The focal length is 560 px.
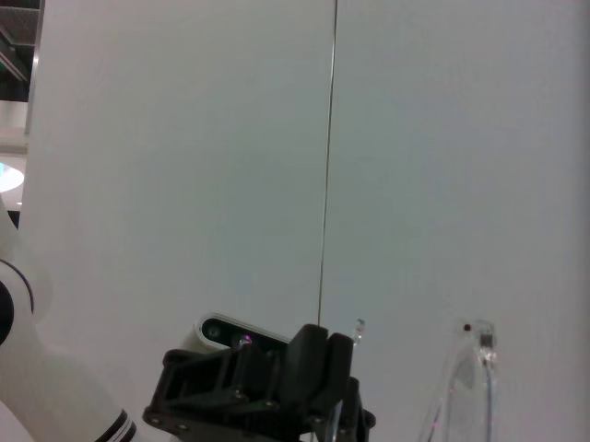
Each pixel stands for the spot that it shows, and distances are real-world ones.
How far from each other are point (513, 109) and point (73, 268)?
23.80 inches

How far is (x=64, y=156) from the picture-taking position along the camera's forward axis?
2.384 ft

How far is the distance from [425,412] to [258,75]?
1.596ft

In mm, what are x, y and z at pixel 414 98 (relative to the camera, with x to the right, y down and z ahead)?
(149, -163, 736)

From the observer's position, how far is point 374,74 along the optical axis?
2.422ft

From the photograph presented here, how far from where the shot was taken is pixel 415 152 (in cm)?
73.2

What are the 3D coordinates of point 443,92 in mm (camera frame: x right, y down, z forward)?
(187, -171, 738)

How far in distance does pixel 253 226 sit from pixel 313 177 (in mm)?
102

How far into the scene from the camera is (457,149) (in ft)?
2.406

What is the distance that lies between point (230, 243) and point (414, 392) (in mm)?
302

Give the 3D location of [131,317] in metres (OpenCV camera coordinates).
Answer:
(-0.215, 0.120, 0.711)

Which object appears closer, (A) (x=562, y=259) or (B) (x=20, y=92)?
(A) (x=562, y=259)

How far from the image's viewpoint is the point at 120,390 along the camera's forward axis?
704mm

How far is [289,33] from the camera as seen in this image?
2.439 feet

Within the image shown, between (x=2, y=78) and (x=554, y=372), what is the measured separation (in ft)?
11.330

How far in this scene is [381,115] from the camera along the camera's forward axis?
2.410 ft

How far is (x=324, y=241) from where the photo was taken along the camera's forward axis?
0.723m

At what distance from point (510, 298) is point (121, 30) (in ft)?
2.021

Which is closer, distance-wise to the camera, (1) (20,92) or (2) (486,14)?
(2) (486,14)

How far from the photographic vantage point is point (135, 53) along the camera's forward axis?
0.740m

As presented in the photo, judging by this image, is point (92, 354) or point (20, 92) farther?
point (20, 92)
